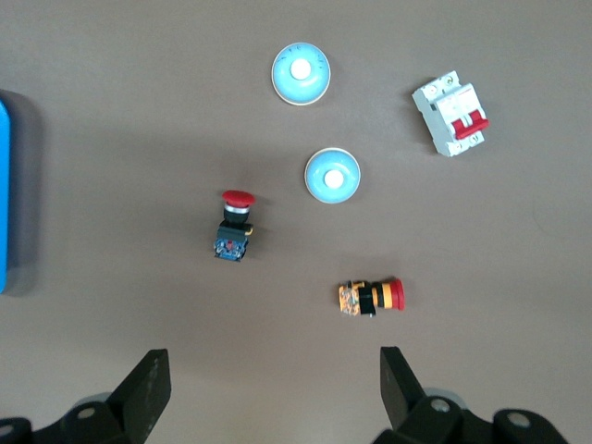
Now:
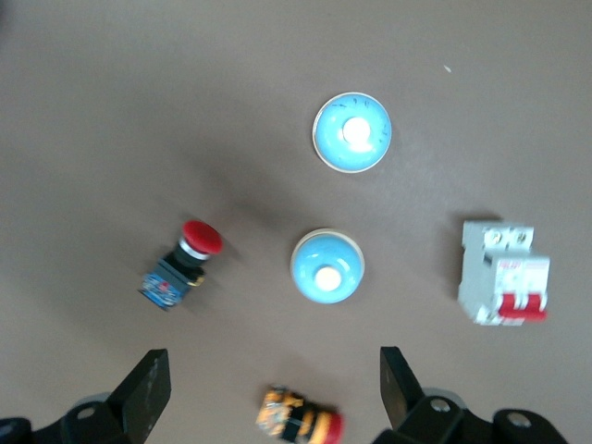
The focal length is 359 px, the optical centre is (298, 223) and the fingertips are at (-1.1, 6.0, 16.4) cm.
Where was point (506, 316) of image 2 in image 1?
[464, 137]
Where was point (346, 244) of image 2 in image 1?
[336, 152]
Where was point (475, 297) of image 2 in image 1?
[442, 139]
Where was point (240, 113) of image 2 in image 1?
[221, 102]
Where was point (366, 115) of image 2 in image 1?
[301, 55]
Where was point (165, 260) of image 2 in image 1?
[221, 225]
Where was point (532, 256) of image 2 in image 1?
[459, 88]
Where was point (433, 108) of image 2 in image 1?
[347, 27]
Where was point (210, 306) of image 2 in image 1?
[268, 248]
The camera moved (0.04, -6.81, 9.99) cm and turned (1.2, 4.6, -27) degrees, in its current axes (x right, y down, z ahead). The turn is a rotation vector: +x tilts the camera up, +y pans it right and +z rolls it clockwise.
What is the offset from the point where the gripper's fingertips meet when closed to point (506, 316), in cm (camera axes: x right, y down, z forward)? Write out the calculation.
In image 1: (464, 137)
Lens distortion: small
Without the rotation = (464, 137) rotated by (-1.2, -4.6, 27) degrees = (449, 222)
Shift in y = 222 - 316 = -94 px
Pixels from centre = 222 - 223 = -1 px
Depth = (focal length * move down - pixels from centre * move ahead) / shift = (359 * (-6.81) - (-1) * 9.99) / (-94) = (-2444.79 - (-9.99)) / (-94) = -2434.8 / (-94) = 25.9 cm
Right of the camera ≈ 15.2 cm
Down from the camera ≈ 6.8 cm
From the fingertips = (right, down, depth) - fingertips = (15.2, 6.8, 25.9) - (-1.1, 6.0, 16.4) = (16.3, 0.8, 9.5) cm
Between the fingers? no
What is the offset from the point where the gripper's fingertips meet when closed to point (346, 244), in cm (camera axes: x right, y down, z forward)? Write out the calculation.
In image 1: (336, 152)
Lens distortion: small
Without the rotation = (336, 152) rotated by (-1.2, -4.6, 27) degrees = (334, 178)
Shift in y = 178 - 244 = -66 px
Pixels from centre = 178 - 223 = -45 px
Depth = (focal length * move down - pixels from centre * move ahead) / shift = (359 * (-6.81) - (-45) * 9.99) / (-66) = (-2444.79 - (-449.55)) / (-66) = -1995.24 / (-66) = 30.2 cm
Right of the camera = (x - centre x) * depth / focal length = (346 - 298) * 30.2 / 359 = 4.0 cm
Down from the camera = (y - centre y) * depth / focal length = (244 - 223) * 30.2 / 359 = 1.8 cm
From the fingertips = (right, down, depth) - fingertips = (4.0, 1.8, 30.2) - (-1.1, 6.0, 16.4) = (5.1, -4.2, 13.8) cm
Between the fingers? no
